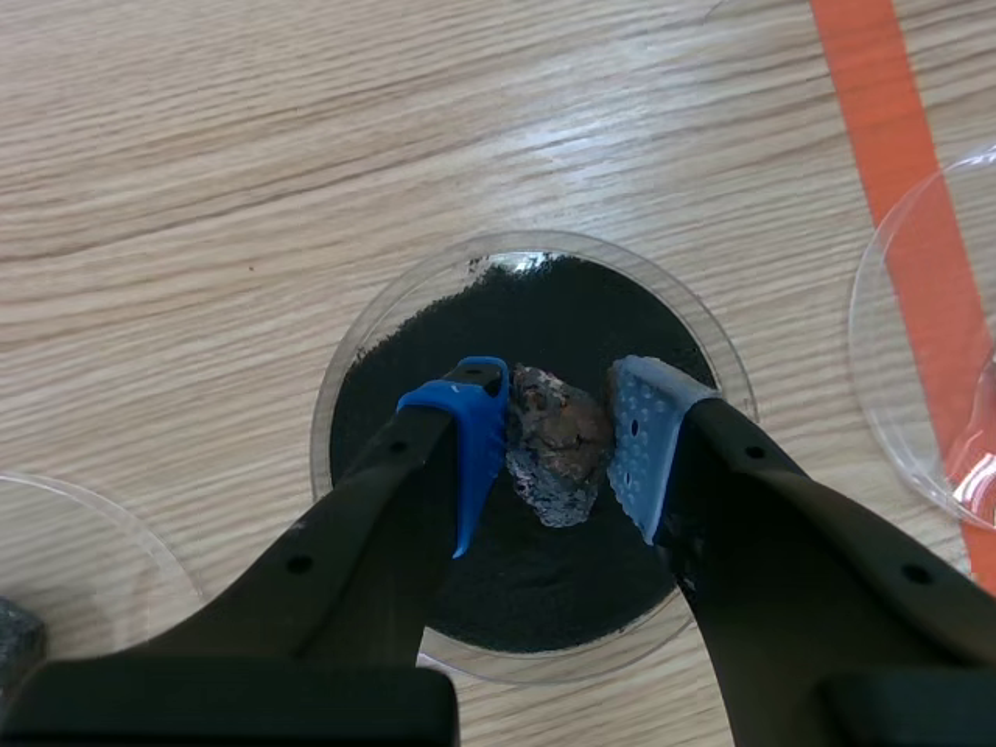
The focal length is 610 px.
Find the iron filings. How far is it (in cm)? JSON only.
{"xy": [514, 584], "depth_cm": 13.0}
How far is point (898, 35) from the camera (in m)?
0.148
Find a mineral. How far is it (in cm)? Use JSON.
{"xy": [559, 452], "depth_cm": 13.9}
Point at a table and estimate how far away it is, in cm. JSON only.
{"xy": [189, 187], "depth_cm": 13.3}
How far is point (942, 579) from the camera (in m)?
0.072
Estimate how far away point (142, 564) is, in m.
0.127
